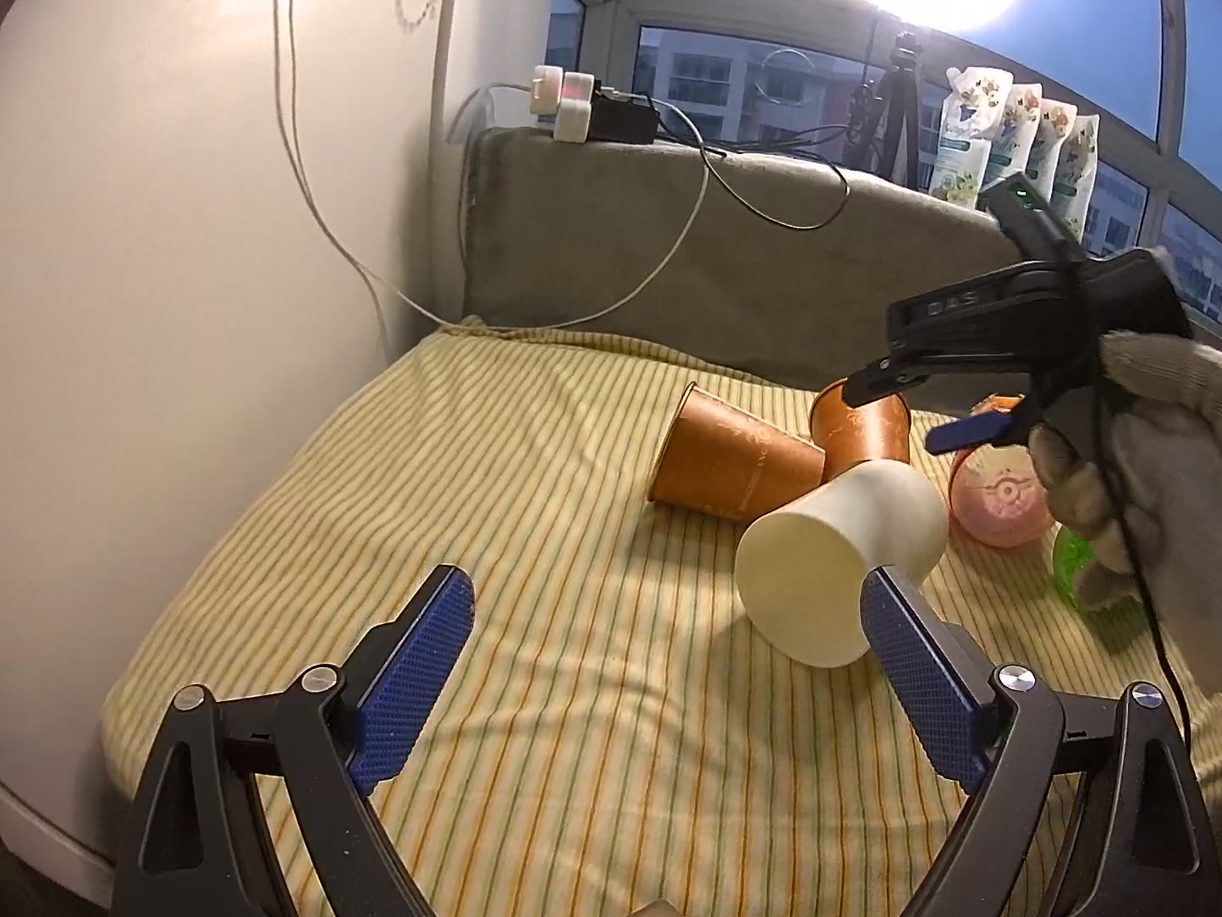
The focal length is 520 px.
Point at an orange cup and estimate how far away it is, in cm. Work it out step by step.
Pixel: (726, 464)
Opposite edges: (718, 515), (759, 419)
Size in pixels = sqrt((759 - 718)^2 + (515 - 419)^2) = 104 px
Real size: about 5.5 cm
Depth = focal length * real size / size in pixels = 520 * 5.5 / 104 = 27.5 cm
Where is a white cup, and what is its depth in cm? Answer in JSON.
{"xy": [801, 564], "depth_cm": 19.7}
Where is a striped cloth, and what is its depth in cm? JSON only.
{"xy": [618, 747], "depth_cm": 16.7}
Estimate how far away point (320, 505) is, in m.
0.247
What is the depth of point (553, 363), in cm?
42.5
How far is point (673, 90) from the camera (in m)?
1.041
